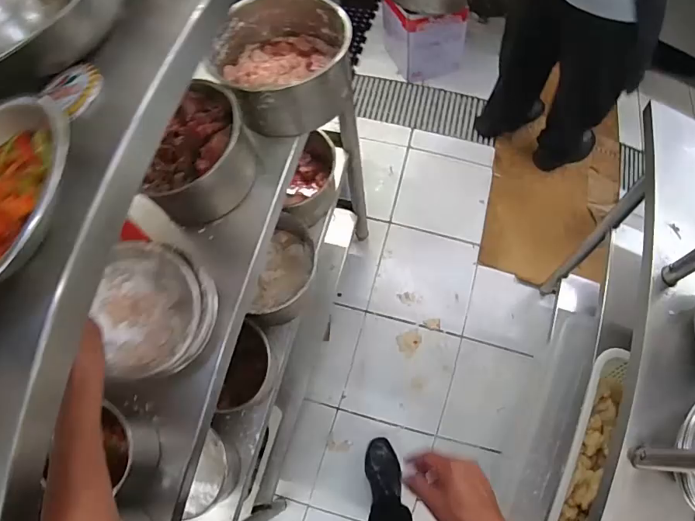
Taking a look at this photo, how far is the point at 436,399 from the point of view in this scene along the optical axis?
4.493 feet

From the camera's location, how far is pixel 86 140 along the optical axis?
1.017ft

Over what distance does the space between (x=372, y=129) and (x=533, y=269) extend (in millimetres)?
754

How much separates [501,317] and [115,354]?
120.0 centimetres

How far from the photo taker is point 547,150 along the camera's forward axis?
4.816 feet

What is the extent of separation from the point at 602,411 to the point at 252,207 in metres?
0.710

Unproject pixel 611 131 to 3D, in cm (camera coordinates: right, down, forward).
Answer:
(107.2, -55.6, 167.9)

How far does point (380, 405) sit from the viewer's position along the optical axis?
137.5 cm

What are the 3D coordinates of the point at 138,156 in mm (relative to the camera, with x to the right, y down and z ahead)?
(-148, -80, 316)

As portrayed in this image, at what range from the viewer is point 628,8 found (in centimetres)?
79.8

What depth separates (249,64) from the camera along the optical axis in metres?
0.665

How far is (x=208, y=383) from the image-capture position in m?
0.568

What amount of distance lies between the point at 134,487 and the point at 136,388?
0.435 feet

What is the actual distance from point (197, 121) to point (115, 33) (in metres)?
0.239

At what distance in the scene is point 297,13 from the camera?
25.72 inches

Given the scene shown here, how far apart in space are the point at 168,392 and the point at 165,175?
11.00 inches

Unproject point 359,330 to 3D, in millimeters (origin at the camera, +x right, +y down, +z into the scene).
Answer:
(37, 212, 1444)

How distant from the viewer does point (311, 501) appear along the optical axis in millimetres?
1276
